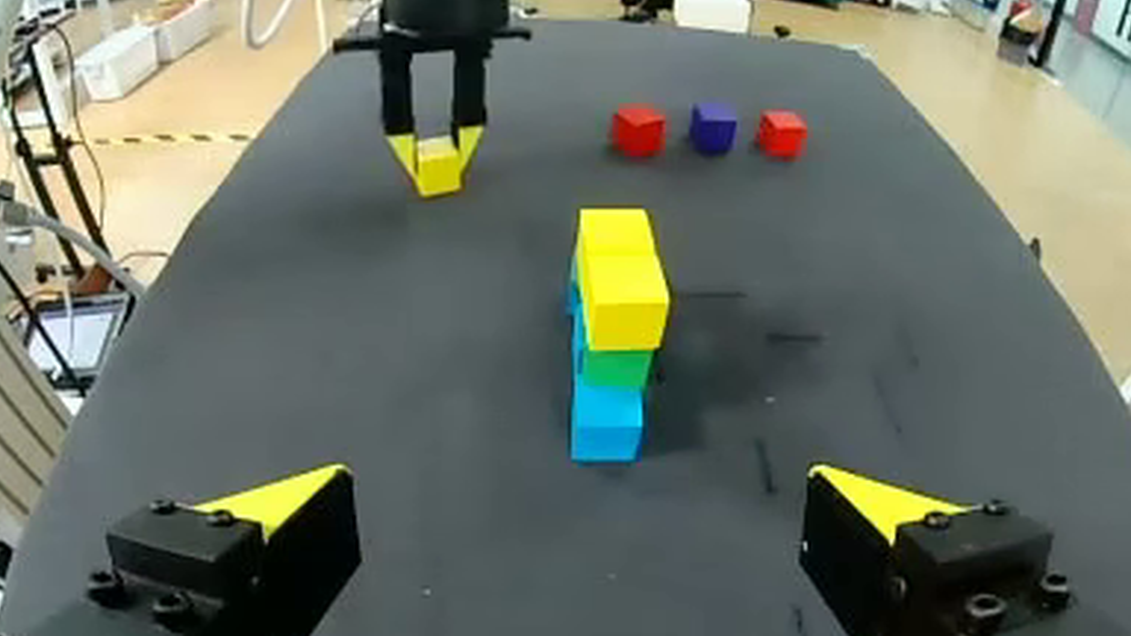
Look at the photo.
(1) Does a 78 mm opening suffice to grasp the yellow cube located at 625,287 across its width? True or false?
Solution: True.
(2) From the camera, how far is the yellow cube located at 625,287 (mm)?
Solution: 249 mm.
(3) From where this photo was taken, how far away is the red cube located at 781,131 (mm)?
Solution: 509 mm.
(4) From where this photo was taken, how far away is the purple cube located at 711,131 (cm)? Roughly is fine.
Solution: 51 cm.
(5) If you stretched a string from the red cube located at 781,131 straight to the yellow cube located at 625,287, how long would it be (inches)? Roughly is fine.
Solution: 13 in.
